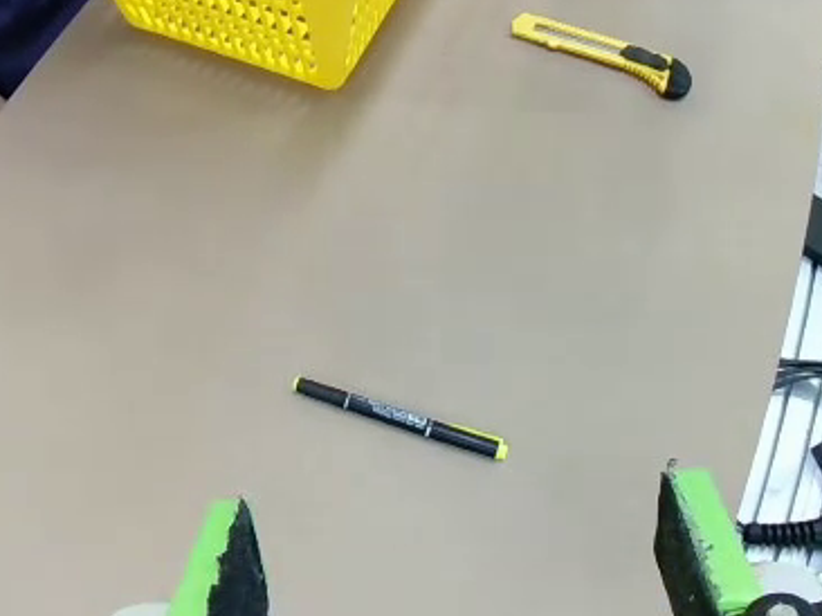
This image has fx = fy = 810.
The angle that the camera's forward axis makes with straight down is 22°.
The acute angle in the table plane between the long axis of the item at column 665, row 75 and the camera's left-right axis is 26°.
